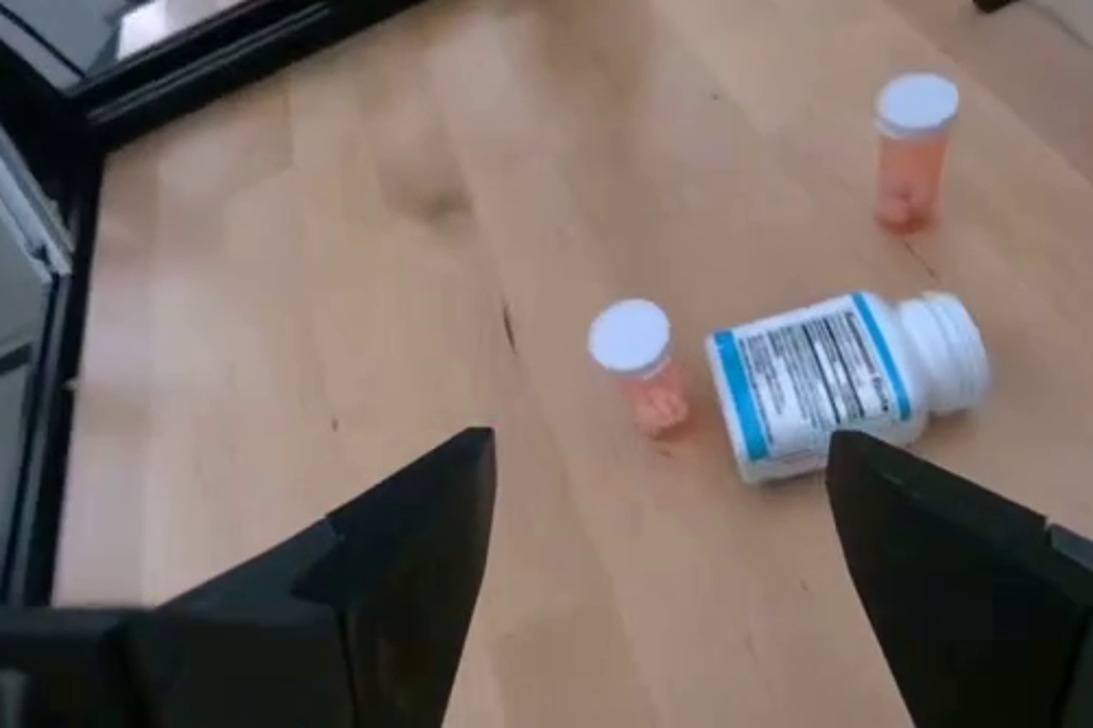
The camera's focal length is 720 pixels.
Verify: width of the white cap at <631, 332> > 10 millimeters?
yep
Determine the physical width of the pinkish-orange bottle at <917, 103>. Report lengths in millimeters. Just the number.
22
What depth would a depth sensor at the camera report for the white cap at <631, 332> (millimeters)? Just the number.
227
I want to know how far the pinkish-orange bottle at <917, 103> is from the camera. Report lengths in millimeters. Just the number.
245
